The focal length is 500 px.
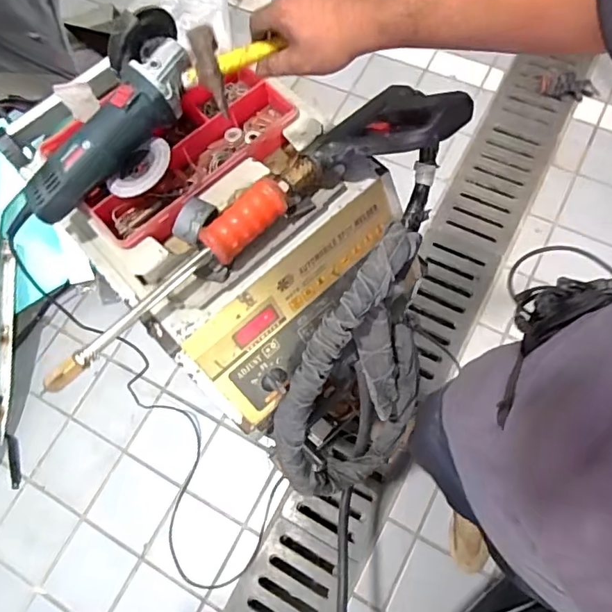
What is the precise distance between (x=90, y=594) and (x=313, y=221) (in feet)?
4.10

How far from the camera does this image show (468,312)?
60.59 inches

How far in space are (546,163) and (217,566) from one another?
164.7 centimetres

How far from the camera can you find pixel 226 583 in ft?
4.26

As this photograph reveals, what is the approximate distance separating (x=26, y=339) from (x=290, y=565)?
101.4 centimetres

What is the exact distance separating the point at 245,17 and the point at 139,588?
6.837ft

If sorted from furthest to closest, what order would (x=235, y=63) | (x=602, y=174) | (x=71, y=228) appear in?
(x=602, y=174) → (x=71, y=228) → (x=235, y=63)

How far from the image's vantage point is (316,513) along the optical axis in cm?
135.6

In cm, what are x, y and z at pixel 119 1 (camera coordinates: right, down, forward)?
(-75.4, -122.7, 201.4)

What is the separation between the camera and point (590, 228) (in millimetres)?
1573

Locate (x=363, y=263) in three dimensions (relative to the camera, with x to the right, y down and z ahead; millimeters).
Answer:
(83, -61, 725)

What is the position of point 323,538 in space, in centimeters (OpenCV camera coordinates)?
(4.6, 62.9, 132.9)

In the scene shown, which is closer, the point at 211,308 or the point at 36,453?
the point at 211,308

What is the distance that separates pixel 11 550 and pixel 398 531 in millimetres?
1064

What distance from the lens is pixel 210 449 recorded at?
1.40 meters

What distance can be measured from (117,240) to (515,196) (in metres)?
1.45

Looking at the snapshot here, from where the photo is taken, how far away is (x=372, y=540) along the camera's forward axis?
1323 millimetres

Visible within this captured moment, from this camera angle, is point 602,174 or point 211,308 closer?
point 211,308

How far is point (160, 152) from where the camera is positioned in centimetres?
62.5

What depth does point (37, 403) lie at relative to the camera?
4.780ft

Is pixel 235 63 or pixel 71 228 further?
pixel 71 228

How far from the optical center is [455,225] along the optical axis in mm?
1633

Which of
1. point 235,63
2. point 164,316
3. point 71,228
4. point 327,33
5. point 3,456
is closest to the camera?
point 327,33
